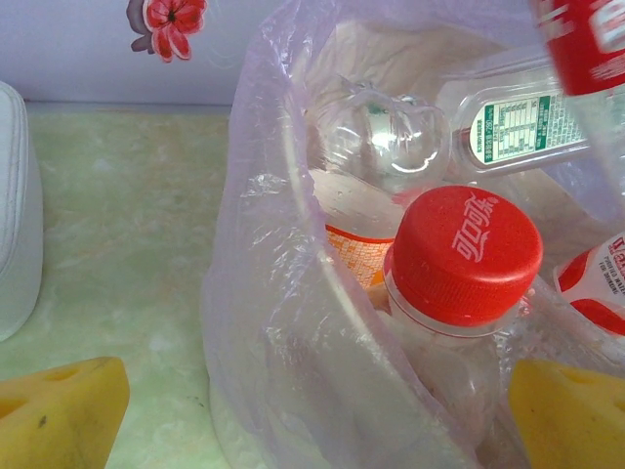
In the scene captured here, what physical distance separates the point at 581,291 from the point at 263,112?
0.647ft

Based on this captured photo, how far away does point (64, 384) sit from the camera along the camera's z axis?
2.90 inches

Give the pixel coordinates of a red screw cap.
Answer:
(463, 254)

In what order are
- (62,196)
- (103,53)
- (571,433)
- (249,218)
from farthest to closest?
(103,53) > (62,196) > (249,218) > (571,433)

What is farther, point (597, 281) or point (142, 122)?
point (142, 122)

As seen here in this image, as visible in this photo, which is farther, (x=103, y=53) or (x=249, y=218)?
(x=103, y=53)

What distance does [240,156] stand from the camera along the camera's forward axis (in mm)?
104

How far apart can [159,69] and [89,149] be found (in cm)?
14.6

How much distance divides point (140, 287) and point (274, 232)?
32.3 cm

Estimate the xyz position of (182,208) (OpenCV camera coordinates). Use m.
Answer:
(-0.150, -0.029, 0.439)

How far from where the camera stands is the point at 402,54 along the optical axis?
0.217 m

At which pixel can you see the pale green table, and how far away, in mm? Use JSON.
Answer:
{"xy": [128, 245], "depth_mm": 392}

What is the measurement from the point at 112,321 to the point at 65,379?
0.306 m

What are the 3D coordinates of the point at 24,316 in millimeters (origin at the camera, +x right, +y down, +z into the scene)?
(-239, 68, 315)

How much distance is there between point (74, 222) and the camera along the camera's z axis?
15.16 inches

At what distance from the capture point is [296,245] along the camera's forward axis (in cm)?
9.4

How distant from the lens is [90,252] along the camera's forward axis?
14.73 inches

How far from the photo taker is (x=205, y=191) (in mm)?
464

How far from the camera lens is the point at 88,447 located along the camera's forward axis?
0.079m
